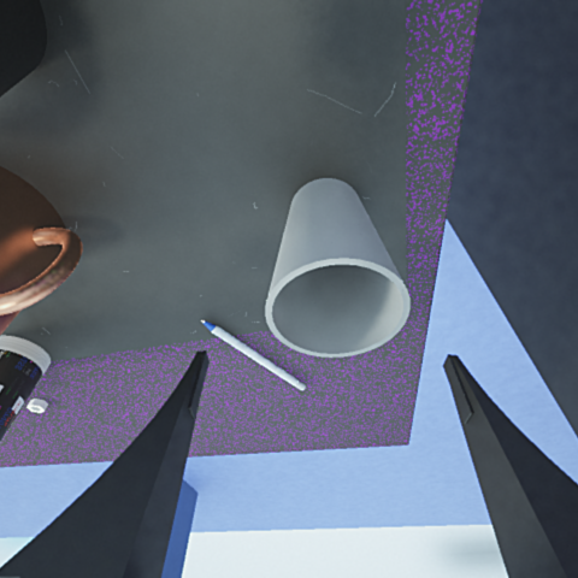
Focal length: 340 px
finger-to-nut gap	42.1 cm
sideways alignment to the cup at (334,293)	Right by 1.0 cm
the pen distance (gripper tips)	20.1 cm
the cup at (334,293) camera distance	20.5 cm
